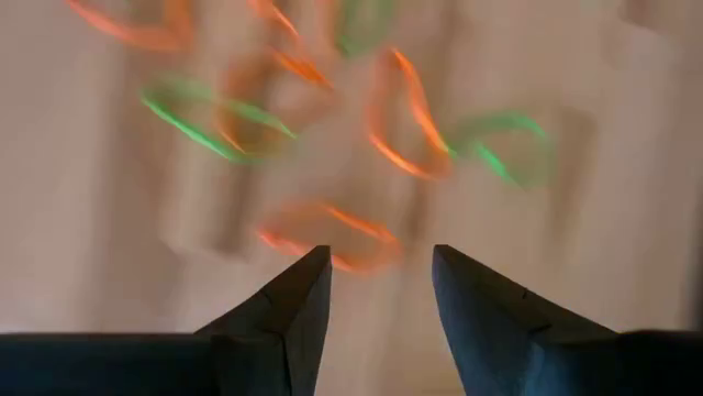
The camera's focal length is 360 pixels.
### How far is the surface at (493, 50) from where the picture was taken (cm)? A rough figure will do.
23

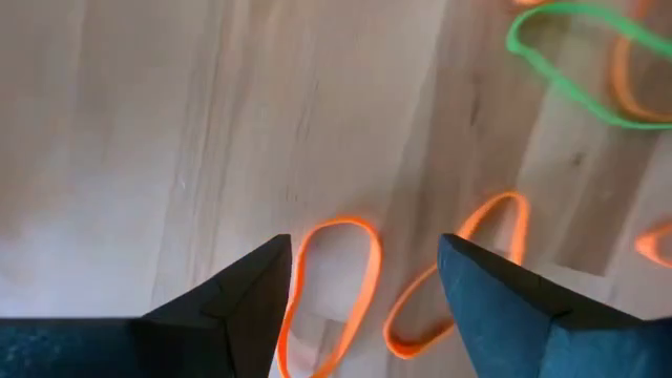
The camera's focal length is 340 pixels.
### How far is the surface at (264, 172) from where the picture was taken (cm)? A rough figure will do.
14

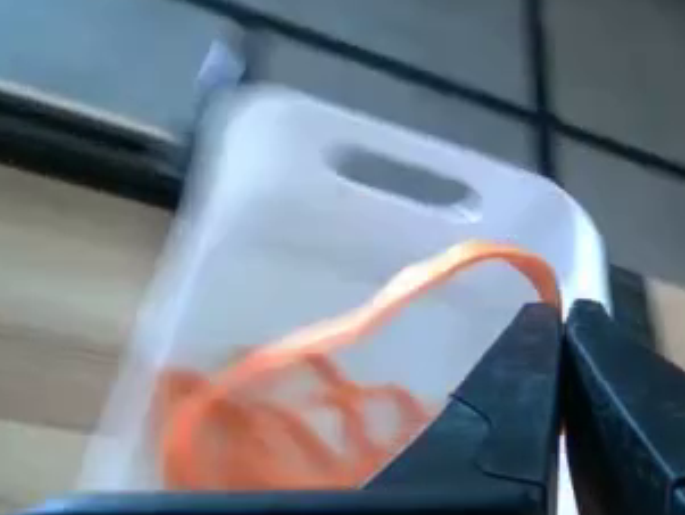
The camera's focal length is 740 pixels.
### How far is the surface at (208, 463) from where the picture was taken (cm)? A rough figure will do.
26

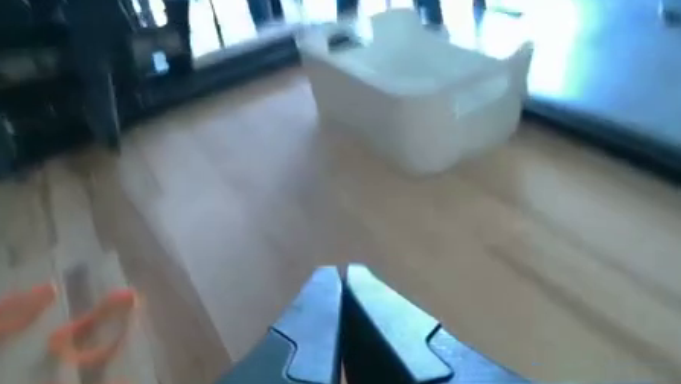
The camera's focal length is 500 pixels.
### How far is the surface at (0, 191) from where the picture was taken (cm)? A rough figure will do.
49

